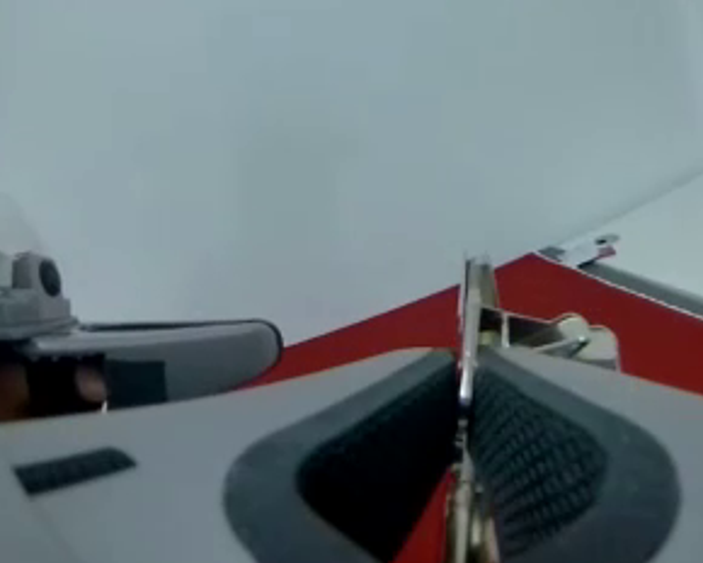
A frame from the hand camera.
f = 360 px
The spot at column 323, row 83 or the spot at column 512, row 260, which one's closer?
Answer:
The spot at column 323, row 83
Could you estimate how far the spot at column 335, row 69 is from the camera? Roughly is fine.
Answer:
0.77m
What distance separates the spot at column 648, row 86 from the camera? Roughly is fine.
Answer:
0.75m
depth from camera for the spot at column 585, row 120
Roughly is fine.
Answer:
0.79m
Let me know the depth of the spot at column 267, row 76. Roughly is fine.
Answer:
0.78m
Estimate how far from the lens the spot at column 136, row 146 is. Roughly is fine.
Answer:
0.84m
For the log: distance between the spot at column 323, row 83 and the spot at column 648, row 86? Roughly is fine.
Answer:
0.98m
